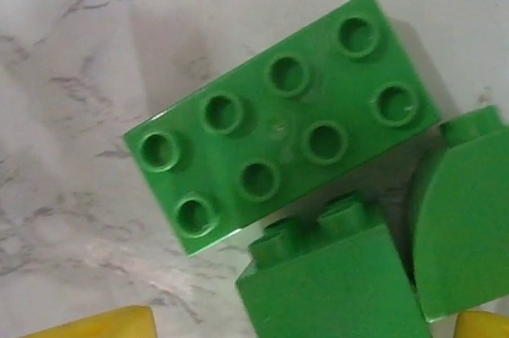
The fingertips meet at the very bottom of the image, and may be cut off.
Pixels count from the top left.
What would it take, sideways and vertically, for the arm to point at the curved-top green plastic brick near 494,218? Adjust 3.4 cm to the right and 2.4 cm up.
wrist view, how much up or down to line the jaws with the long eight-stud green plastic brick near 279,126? 3.3 cm up in the tool frame.
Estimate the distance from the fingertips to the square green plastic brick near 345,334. Something like 0.8 cm.
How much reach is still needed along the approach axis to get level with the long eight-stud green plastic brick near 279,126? Approx. 2.4 cm.
